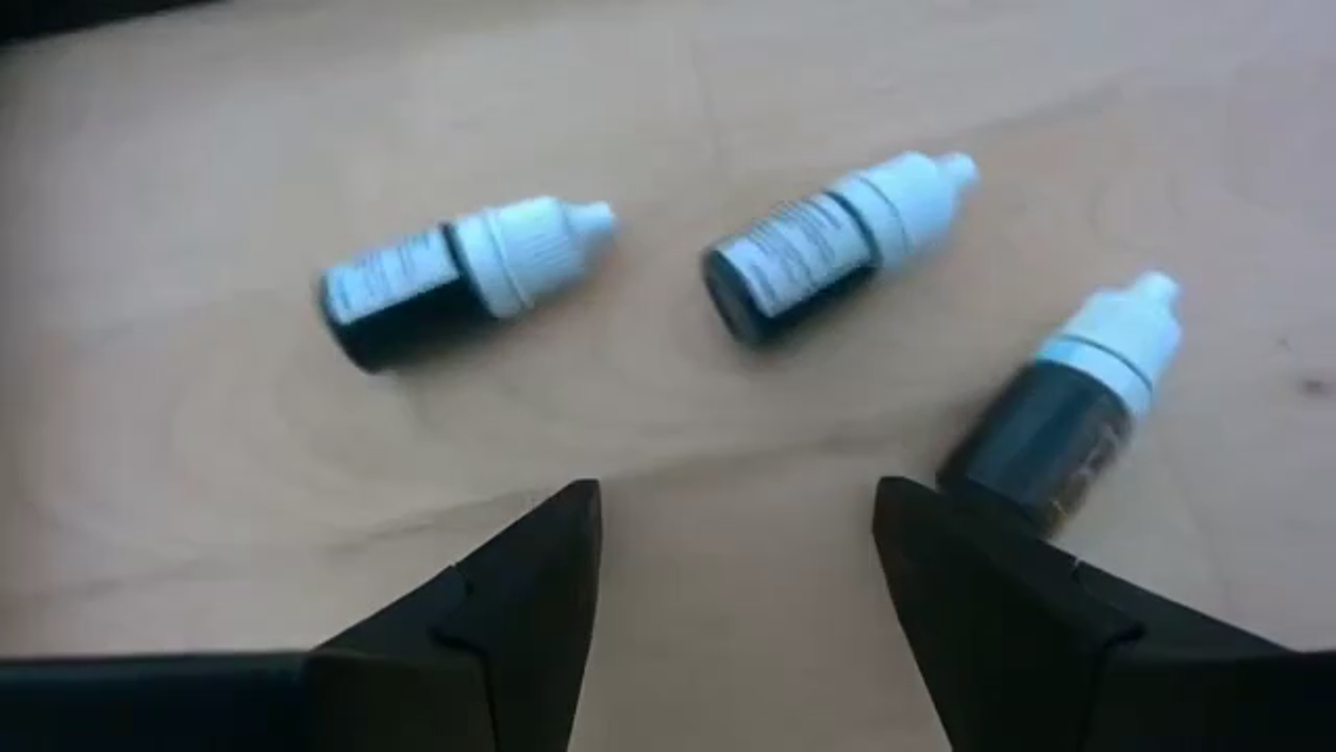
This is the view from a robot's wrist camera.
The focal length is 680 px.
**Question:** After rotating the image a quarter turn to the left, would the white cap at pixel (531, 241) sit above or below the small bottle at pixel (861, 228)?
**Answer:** below

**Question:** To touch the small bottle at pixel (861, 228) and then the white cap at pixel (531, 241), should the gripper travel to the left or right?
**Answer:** left

